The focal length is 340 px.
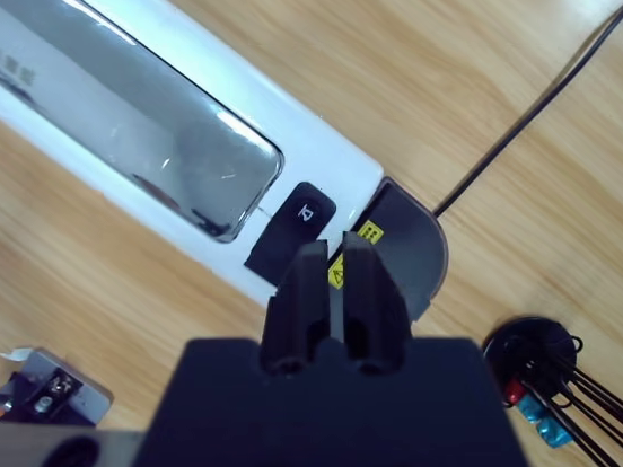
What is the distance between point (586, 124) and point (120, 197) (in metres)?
0.429

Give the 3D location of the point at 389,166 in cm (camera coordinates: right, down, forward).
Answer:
(8.4, -7.1, 36.0)

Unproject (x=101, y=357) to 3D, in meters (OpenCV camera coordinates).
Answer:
(-0.249, 0.147, 0.399)

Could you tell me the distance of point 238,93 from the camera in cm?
15.3

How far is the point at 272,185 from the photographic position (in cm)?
15.0

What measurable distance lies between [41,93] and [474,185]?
1.167 ft

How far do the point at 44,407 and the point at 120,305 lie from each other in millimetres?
138

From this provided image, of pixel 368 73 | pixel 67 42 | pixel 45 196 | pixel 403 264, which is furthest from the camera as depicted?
pixel 45 196

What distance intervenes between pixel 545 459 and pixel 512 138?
0.398 metres

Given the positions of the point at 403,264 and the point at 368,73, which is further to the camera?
the point at 368,73

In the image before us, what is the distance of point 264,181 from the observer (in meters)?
0.150

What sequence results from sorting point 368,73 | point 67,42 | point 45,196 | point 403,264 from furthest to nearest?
1. point 45,196
2. point 368,73
3. point 403,264
4. point 67,42

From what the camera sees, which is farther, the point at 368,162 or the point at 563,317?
the point at 563,317

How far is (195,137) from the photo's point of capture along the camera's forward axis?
0.152 meters

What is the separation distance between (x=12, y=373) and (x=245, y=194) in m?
0.443

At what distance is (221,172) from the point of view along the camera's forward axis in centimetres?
15.2

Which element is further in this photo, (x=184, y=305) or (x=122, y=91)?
(x=184, y=305)

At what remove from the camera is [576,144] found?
1.132 feet

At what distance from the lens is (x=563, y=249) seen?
14.06 inches

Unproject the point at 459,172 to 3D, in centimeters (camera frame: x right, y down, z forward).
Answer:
(15.8, -6.6, 35.6)

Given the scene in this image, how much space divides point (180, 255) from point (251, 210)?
262 millimetres

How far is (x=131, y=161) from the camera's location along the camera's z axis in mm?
155

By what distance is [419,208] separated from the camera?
0.197m
